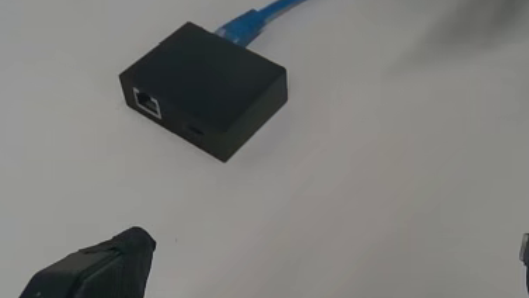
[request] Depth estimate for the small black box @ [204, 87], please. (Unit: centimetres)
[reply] approximately 22.5cm
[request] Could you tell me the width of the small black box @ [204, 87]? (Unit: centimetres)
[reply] approximately 5.9cm
